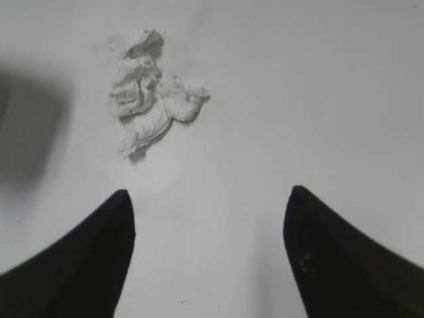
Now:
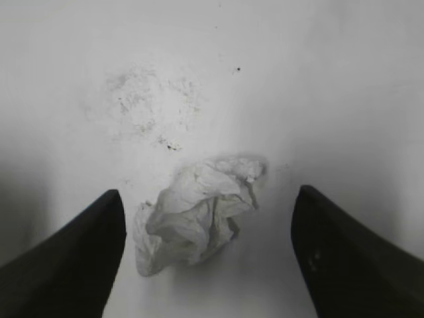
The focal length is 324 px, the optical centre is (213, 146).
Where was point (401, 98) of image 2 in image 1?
[270, 44]
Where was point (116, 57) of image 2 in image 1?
[135, 30]
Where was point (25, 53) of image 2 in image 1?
[93, 30]
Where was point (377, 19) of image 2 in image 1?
[258, 11]
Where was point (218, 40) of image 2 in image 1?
[184, 22]
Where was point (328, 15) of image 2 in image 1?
[236, 10]
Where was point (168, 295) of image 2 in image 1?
[151, 139]
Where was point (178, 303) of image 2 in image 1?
[155, 143]
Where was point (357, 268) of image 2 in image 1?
on the gripper
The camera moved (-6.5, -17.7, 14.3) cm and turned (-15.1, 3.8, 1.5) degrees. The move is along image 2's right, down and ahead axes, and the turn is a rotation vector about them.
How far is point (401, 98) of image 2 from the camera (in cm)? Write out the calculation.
Same point in image 1: (270, 44)
Lens distortion: small
Corrected for the turn = (270, 44) rotated by (15.1, -3.8, -1.5) degrees = (250, -61)
Disparity in y = -61 - 98 = -159 px
Pixels from centre = -61 - 146 = -207 px
Depth = (focal length * move down - pixels from centre * move ahead) / disparity = (324 * (-17.7) - (-207) * 14.3) / (-159) = (-5734.8 - (-2960.1)) / (-159) = -2774.7 / (-159) = 17.5 cm
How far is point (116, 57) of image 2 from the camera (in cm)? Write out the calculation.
Same point in image 1: (135, 30)
Lens distortion: small
Corrected for the turn = (135, 30) rotated by (15.1, -3.8, -1.5) degrees = (94, -80)
Disparity in y = -80 - 57 = -137 px
Pixels from centre = -80 - 146 = -226 px
Depth = (focal length * move down - pixels from centre * move ahead) / disparity = (324 * (-17.7) - (-226) * 14.3) / (-137) = (-5734.8 - (-3231.8)) / (-137) = -2503 / (-137) = 18.3 cm
